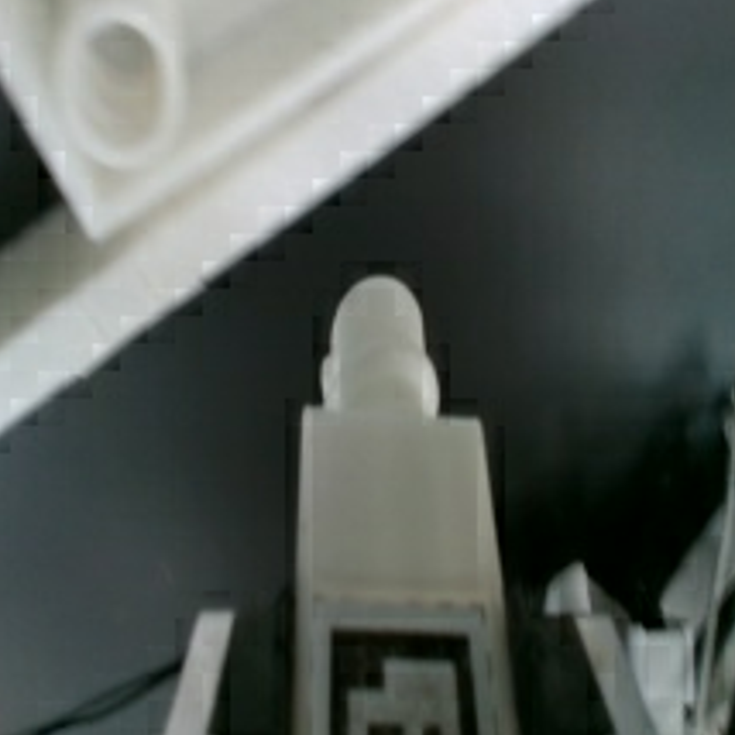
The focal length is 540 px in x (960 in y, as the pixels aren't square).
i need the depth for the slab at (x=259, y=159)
Roughly 183 mm.
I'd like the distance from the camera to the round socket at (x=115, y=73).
Roughly 162 mm.
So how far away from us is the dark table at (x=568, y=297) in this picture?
Roughly 304 mm.
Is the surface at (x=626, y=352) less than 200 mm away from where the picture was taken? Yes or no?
No.
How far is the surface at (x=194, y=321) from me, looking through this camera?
Roughly 240 mm.
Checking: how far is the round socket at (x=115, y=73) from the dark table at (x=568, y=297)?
Roughly 237 mm.
